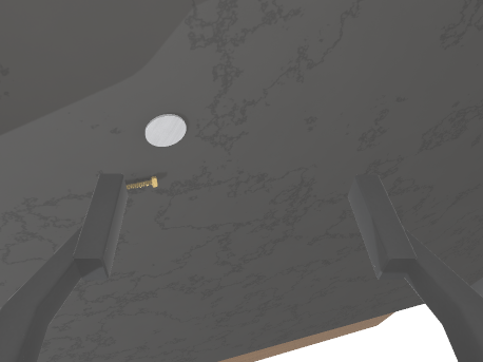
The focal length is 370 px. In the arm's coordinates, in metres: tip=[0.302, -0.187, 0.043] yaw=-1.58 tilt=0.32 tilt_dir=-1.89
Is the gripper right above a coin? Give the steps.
Coin: at (165, 130)
Going straight down, the gripper lands at: (177, 49)
Error right in the image ≈ -0.012 m
Error up in the image ≈ -0.053 m
Image right, in the arm's axes = (cos(yaw), sin(yaw)) = (cos(-1.58), sin(-1.58)) = (-0.009, -1.000)
Image up, in the arm's axes = (-sin(yaw), cos(yaw)) = (1.000, -0.009)
Move = error right × image right + error up × image up = -0.012 × (-0.009, -1.000) + (-0.053) × (1.000, -0.009) = (-0.053, 0.012) m
New position = tip + move = (0.302, -0.187) + (-0.053, 0.012) = (0.249, -0.175) m
Distance to move = √((-0.053)² + 0.012²) = 0.054 m
Lined up (within 0.02 m)? 0.054 ≥ 0.02, so no
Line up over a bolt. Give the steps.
Bolt: at (143, 184)
Going straight down, the gripper lands at: (177, 49)
Error right in the image ≈ -0.029 m
Error up in the image ≈ -0.096 m
Image right, in the arm's axes = (cos(yaw), sin(yaw)) = (cos(-1.58), sin(-1.58)) = (-0.009, -1.000)
Image up, in the arm's axes = (-sin(yaw), cos(yaw)) = (1.000, -0.009)
Move = error right × image right + error up × image up = -0.029 × (-0.009, -1.000) + (-0.096) × (1.000, -0.009) = (-0.096, 0.030) m
New position = tip + move = (0.302, -0.187) + (-0.096, 0.030) = (0.206, -0.157) m
Distance to move = √((-0.096)² + 0.030²) = 0.101 m
Already lined up (within 0.02 m)? 0.101 ≥ 0.02, so no
